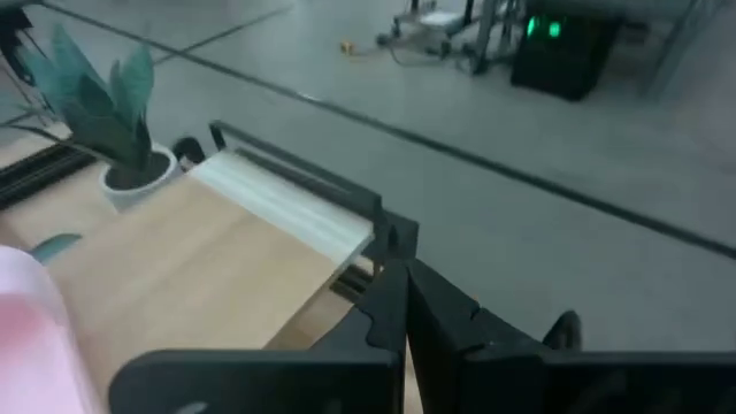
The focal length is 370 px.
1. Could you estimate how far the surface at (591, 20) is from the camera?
82.5 inches
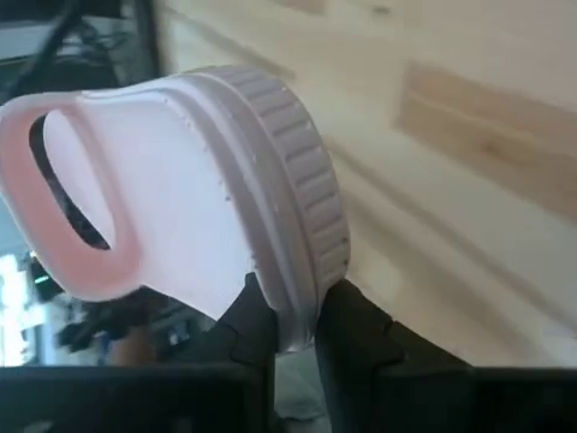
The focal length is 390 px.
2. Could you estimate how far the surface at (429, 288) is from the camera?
9.5 inches
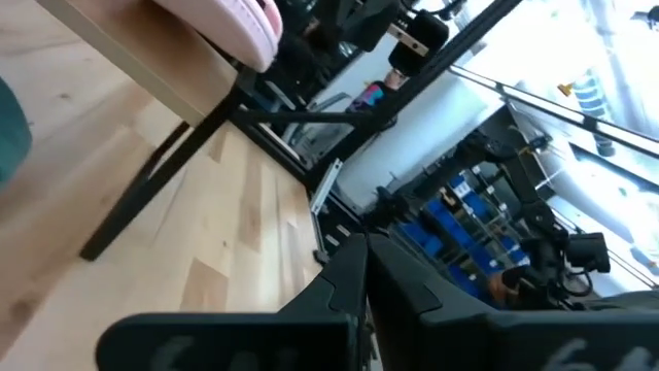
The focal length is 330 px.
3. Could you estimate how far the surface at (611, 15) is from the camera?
100.6 inches
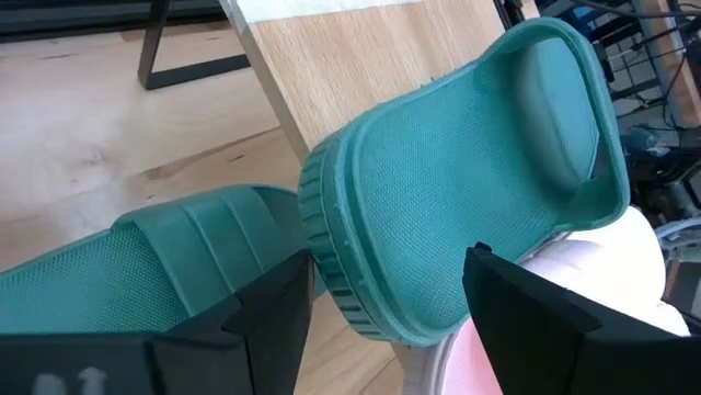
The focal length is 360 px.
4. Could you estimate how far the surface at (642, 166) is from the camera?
19.1 inches
